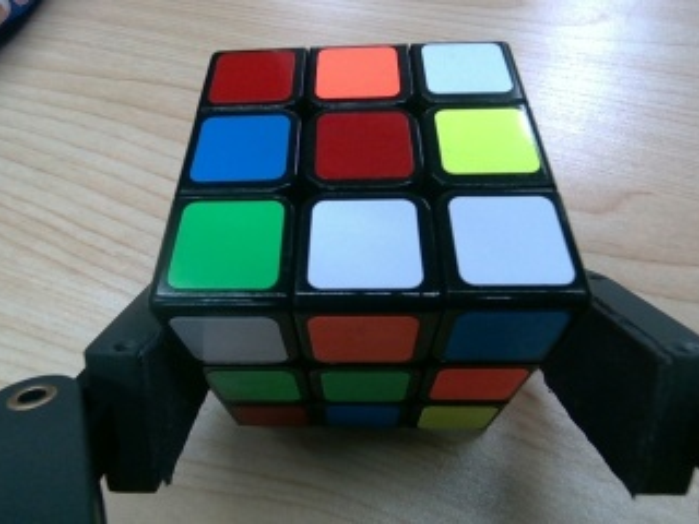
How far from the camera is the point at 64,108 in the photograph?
17.0 cm

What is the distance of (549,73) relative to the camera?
174 millimetres

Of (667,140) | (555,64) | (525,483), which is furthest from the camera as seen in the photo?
(555,64)

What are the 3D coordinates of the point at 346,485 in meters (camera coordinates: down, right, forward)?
(0.047, -0.001, 0.098)

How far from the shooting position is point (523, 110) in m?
0.074

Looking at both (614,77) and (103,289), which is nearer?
(103,289)

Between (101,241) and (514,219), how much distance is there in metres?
0.118

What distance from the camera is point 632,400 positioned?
0.068 metres

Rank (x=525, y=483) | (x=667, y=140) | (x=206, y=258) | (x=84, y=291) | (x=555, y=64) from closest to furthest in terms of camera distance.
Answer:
(x=206, y=258), (x=525, y=483), (x=84, y=291), (x=667, y=140), (x=555, y=64)

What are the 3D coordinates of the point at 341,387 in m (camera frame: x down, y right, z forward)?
(0.020, -0.001, 0.076)

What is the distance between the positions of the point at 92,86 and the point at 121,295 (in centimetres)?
9.9

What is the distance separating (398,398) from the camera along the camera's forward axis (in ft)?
0.259

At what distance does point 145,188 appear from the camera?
14.6cm

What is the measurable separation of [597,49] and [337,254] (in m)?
0.174

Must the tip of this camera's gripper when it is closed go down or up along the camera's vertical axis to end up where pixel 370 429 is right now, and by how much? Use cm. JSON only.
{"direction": "down", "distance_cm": 3.0}

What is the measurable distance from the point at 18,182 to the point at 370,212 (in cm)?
14.0

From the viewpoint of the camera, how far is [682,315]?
0.390 ft

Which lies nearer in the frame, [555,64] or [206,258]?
[206,258]

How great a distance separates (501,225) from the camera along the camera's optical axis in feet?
0.206

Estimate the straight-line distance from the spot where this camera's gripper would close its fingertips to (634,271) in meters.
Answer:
0.070

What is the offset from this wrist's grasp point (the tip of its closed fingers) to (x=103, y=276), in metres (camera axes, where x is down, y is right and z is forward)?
(-0.003, -0.073, 0.016)

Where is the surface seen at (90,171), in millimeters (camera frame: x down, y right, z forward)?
(-29, -84, 151)

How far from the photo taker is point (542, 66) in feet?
0.580

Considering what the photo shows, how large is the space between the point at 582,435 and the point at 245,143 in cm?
9.2

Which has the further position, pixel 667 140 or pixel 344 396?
pixel 667 140

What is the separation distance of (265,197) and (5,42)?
203 millimetres

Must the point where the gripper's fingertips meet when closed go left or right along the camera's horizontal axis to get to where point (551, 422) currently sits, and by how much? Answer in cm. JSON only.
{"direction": "right", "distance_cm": 3.8}
